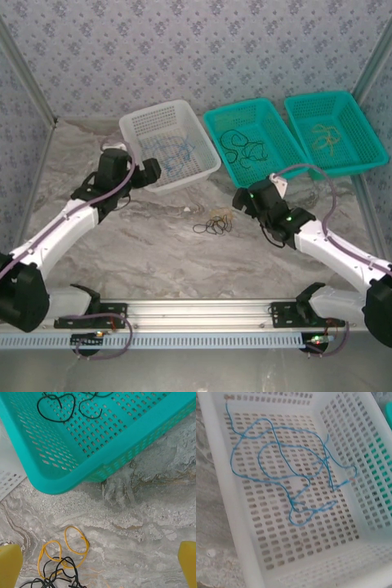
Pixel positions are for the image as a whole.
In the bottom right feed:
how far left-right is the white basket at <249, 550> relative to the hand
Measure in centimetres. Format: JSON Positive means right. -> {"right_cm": -3.7}
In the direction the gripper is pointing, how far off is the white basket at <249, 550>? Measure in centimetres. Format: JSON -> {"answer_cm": 6.1}
